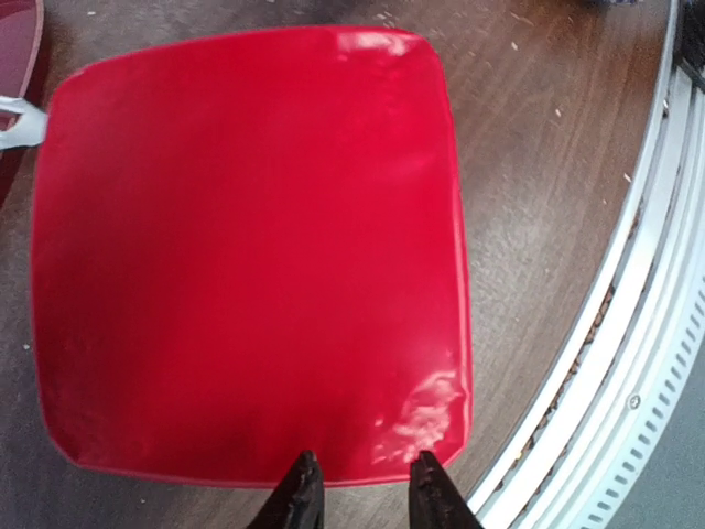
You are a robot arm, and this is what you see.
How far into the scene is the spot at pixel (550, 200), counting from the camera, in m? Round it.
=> 0.20m from the camera.
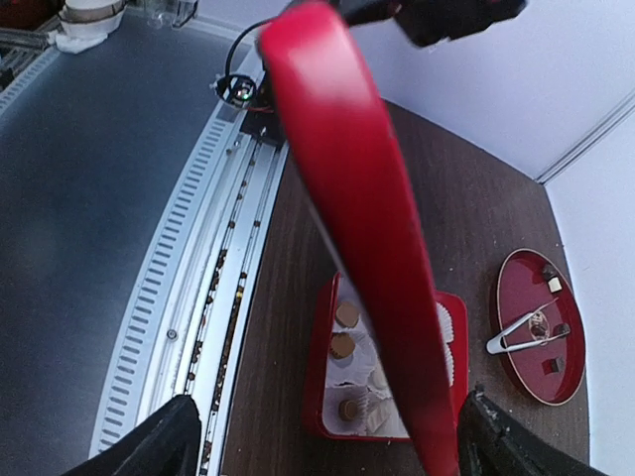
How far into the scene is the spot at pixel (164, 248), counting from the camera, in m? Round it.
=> 0.35m from the camera.
